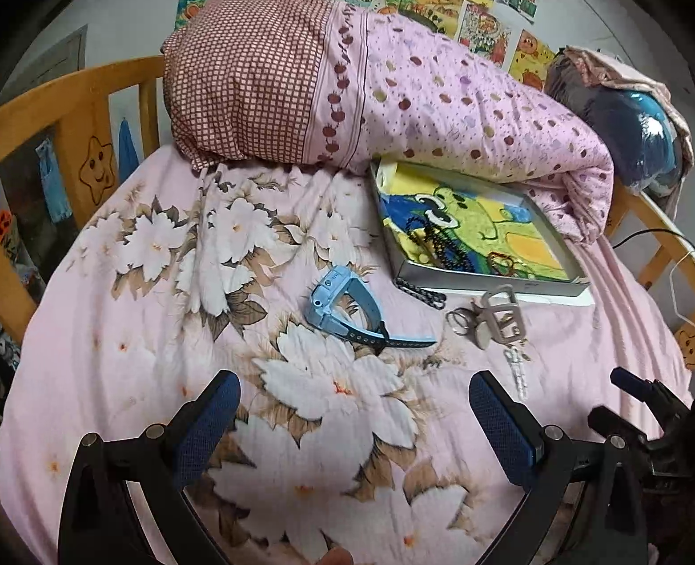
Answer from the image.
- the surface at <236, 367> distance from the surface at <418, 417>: 13.7 cm
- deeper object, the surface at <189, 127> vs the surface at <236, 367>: the surface at <189, 127>
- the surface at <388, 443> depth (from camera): 16.4 cm
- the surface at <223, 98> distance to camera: 28.2 cm
